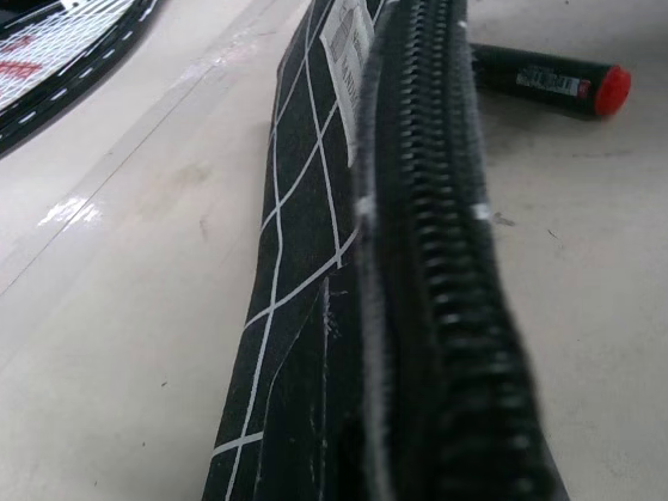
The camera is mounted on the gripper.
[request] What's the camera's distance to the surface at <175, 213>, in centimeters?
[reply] 21.0 centimeters.
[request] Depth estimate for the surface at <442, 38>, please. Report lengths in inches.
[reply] 3.0 inches.
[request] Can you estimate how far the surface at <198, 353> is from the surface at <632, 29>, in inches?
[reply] 8.5 inches.
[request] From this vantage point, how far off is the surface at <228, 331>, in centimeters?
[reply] 15.5 centimeters.
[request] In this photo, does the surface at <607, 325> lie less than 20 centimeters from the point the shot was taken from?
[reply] Yes.
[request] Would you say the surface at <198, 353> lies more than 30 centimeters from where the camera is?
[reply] No.
